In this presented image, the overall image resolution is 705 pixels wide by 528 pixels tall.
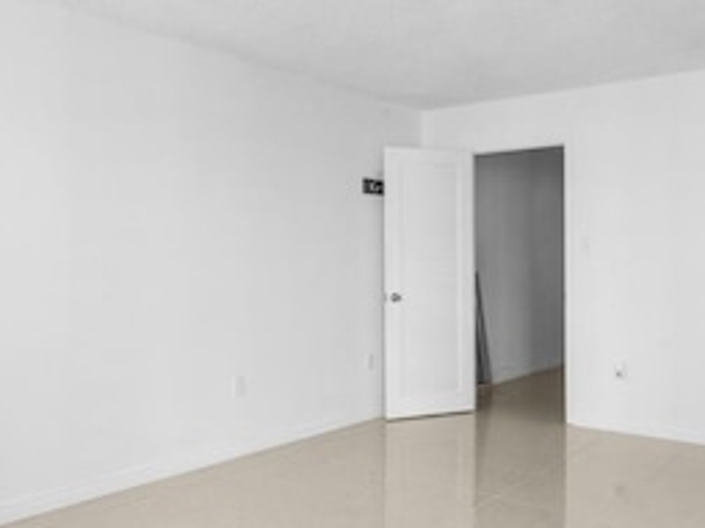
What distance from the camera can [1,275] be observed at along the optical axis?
11.1 feet

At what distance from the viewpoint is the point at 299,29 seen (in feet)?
13.1

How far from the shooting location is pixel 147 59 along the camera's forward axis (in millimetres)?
4020

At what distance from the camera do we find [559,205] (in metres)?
8.12

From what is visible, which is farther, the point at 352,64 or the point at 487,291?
the point at 487,291

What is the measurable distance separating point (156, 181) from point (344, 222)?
167cm

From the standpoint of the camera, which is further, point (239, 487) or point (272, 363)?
point (272, 363)

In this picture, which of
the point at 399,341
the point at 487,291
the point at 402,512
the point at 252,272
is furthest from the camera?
the point at 487,291

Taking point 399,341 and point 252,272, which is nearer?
point 252,272

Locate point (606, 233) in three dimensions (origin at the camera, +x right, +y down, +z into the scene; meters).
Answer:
(1.77, -0.22, 5.31)

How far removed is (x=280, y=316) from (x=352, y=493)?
1.38m

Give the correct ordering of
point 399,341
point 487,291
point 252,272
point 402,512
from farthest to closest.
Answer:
point 487,291 > point 399,341 > point 252,272 > point 402,512

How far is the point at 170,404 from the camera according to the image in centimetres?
415

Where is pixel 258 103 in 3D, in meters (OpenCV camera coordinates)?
(-0.61, -1.02, 4.70)

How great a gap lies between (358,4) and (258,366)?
2289 mm

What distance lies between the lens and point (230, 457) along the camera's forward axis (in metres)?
4.48

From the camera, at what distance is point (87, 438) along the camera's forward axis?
12.2ft

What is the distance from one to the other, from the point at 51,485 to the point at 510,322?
492 centimetres

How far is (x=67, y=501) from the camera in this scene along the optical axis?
3.62 metres

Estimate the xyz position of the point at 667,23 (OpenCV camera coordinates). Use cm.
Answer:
(162, -125, 392)

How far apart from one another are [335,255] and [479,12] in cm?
212

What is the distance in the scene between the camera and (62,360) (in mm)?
3614

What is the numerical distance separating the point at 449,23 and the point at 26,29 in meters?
2.10
